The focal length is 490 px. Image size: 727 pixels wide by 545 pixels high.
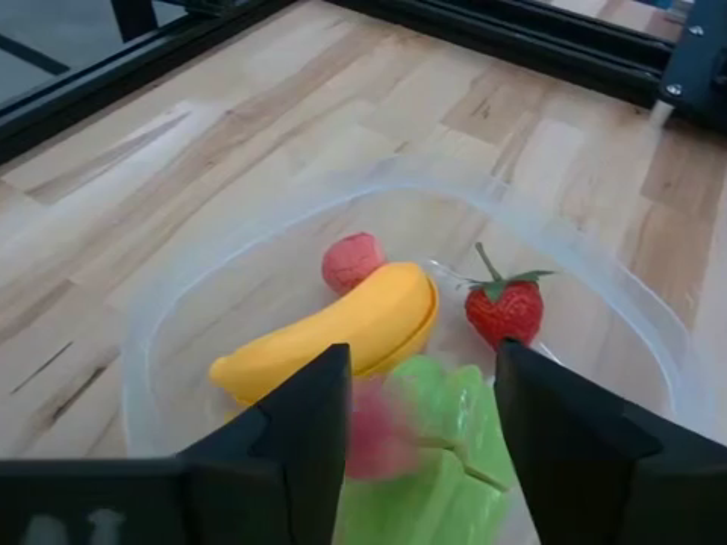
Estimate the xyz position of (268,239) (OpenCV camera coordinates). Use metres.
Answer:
(-0.048, -0.017, 0.253)

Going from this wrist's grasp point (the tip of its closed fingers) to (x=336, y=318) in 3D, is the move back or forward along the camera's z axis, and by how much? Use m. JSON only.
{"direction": "forward", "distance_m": 0.071}

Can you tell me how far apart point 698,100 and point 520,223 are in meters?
0.171

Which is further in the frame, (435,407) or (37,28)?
(37,28)

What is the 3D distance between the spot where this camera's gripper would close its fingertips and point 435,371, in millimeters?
50

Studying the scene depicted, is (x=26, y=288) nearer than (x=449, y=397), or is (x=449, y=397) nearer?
(x=449, y=397)

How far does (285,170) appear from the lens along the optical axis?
290mm

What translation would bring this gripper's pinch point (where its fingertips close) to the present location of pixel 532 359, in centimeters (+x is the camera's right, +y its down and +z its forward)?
(2.0, -0.4, -1.6)

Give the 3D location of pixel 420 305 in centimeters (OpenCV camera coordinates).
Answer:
(2.3, 1.3, 19.4)

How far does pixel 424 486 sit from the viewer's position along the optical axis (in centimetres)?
13.4

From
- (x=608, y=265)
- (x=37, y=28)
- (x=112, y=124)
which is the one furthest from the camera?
(x=37, y=28)

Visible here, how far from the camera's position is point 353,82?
0.358 metres

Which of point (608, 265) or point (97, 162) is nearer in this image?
point (608, 265)

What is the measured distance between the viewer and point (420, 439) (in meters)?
0.139

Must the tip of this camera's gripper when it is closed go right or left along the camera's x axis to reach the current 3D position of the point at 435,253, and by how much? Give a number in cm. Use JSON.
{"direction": "right", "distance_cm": 2.5}

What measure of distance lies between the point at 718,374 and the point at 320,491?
21.7cm

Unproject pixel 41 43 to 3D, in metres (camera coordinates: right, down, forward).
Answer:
(-1.421, -1.014, 2.189)

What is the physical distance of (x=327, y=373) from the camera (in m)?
0.088

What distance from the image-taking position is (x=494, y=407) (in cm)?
15.5

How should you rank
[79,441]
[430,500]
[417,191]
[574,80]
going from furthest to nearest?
[574,80] → [417,191] → [79,441] → [430,500]

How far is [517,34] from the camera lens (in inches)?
15.22

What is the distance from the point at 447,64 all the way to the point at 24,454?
0.362 meters

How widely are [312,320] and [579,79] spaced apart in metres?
0.311

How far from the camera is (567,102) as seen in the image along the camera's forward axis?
0.356m

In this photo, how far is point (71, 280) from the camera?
232 mm

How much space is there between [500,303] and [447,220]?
85 mm

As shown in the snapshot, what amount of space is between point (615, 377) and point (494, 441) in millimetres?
95
